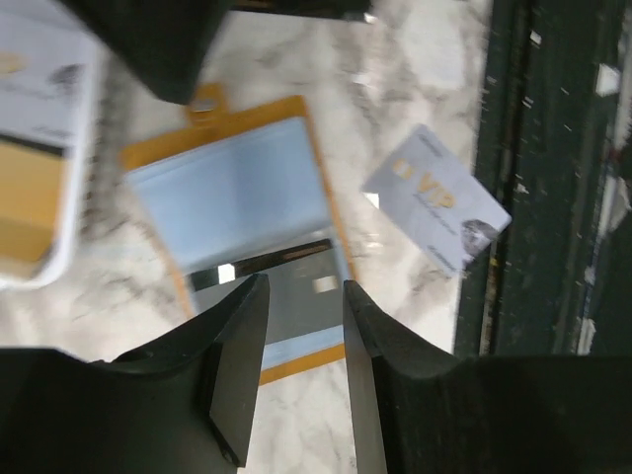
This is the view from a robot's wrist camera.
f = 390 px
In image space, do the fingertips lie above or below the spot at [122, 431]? Above
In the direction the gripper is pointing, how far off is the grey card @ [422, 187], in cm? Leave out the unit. 9.4
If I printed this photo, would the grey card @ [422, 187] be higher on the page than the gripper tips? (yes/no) Yes
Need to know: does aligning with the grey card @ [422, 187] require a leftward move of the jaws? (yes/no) No
